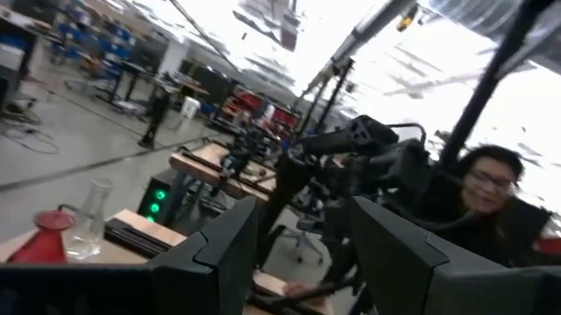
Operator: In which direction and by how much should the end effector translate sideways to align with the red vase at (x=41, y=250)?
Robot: left 31.5cm
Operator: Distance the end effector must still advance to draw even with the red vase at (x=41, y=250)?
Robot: 19.7cm
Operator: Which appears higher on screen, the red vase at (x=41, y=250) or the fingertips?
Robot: the fingertips
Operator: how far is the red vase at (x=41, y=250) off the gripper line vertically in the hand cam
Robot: down 17.3cm
